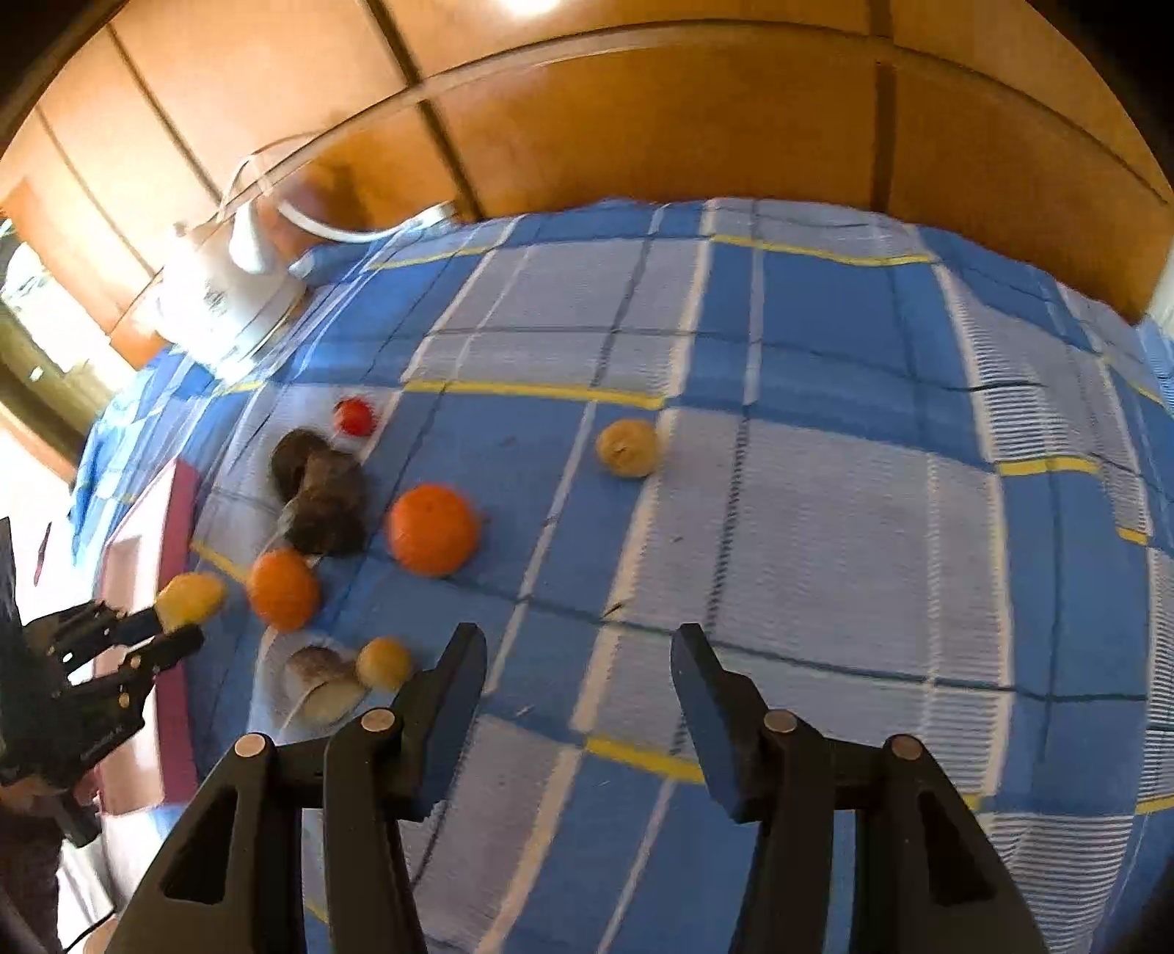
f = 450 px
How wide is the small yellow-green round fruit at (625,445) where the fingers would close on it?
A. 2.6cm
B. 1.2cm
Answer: A
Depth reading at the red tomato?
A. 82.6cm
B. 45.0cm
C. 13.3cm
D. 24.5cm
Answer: D
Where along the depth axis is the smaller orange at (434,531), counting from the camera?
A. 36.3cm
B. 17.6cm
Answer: B
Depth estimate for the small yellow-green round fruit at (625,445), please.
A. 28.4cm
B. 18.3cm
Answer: B
